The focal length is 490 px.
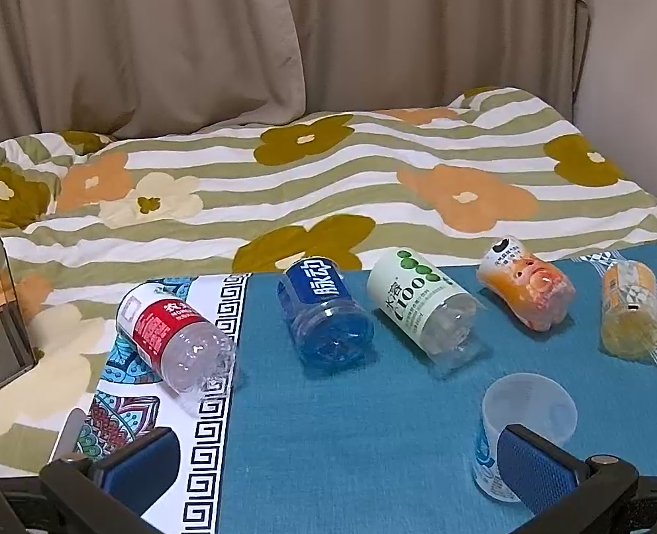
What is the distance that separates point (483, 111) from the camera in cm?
133.6

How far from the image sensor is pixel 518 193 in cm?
97.5

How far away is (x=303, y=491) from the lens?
0.321 meters

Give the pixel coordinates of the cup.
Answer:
(528, 415)

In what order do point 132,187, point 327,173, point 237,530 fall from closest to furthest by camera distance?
point 237,530 → point 327,173 → point 132,187

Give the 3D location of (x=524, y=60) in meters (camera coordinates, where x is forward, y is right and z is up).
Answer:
(1.455, 0.642, 0.701)

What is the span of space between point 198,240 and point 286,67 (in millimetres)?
641

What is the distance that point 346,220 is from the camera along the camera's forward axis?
2.882 feet

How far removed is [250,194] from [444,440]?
82.8cm

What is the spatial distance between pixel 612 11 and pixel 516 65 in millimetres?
425

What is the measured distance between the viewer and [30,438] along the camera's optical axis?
597mm

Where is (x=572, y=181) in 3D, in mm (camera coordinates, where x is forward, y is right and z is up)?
(1002, 542, 203)

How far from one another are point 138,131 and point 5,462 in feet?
4.044

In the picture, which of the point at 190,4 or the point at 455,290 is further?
the point at 190,4

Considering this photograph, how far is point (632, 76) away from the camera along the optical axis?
1.099 m

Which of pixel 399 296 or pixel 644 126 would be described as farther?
pixel 644 126

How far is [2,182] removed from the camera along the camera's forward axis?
110.5cm

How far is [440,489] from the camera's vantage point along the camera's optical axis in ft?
1.031
